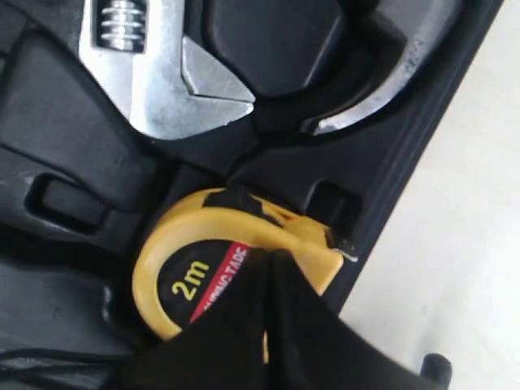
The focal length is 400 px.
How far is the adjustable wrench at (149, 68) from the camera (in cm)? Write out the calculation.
Physical size ≈ 2.7 cm
Edge pixels: (110, 97), (191, 39)
Size in the image = √((191 − 110)² + (97 − 39)²) = 100 px
Depth = focal length × physical size ÷ size in the image = 400 × 2.7 ÷ 100 = 10.8 cm
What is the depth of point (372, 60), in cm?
13.0
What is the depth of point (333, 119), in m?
0.11
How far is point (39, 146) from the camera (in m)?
0.11
